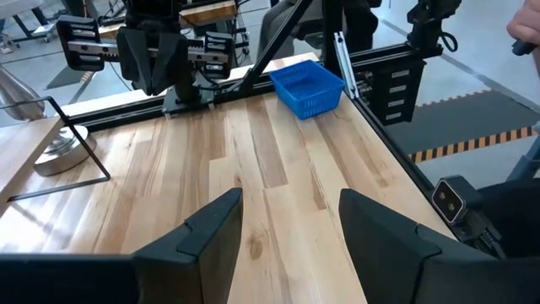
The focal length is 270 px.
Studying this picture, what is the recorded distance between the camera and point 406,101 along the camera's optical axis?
0.752 m

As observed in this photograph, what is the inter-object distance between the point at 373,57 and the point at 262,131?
38.3 centimetres

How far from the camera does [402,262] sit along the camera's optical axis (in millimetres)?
65

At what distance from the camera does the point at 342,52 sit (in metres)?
0.616

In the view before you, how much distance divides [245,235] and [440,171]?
147.5cm

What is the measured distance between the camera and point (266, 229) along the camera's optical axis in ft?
1.288

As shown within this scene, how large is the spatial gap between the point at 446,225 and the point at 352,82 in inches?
14.34

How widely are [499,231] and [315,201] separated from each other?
0.751ft

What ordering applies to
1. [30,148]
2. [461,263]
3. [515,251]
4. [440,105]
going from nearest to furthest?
1. [461,263]
2. [515,251]
3. [30,148]
4. [440,105]

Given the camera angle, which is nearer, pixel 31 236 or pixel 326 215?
pixel 326 215

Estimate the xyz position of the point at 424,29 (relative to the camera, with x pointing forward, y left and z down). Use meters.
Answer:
(0.651, -0.368, -0.301)

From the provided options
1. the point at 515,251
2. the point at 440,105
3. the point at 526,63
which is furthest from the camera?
the point at 526,63

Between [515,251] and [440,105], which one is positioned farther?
[440,105]

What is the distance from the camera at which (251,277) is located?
0.345 m

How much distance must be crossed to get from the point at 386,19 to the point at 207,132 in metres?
3.412

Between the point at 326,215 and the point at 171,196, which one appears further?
the point at 171,196

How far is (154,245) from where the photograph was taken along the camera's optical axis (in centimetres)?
6.1

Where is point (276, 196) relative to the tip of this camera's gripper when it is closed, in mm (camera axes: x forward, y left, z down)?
(326, 3, 48)

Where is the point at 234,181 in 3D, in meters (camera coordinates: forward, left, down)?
(0.473, 0.064, 0.046)

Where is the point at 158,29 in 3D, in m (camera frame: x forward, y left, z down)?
(0.297, 0.124, -0.137)

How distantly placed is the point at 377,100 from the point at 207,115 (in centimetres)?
45.1

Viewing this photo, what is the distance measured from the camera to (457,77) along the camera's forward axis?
2.206 metres

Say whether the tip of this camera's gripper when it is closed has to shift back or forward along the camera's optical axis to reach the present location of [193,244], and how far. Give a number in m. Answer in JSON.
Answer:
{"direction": "back", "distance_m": 0.048}

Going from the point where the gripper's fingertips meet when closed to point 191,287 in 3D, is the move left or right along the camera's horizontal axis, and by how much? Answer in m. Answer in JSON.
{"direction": "left", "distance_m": 0.026}

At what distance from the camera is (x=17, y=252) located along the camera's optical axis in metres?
0.430

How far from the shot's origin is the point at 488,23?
9.458 ft

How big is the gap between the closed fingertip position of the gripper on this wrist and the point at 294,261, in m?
0.270
